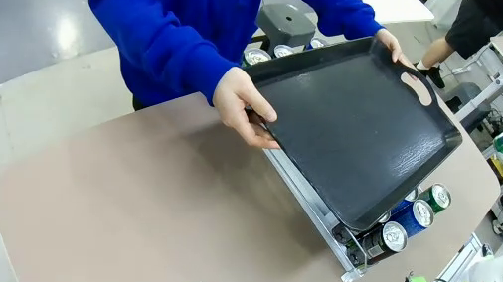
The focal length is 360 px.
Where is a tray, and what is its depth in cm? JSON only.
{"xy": [354, 128], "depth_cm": 58.1}
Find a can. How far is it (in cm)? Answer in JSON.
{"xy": [416, 219], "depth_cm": 57.6}
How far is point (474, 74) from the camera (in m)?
2.98
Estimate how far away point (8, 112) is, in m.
1.34
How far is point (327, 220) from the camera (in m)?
0.67
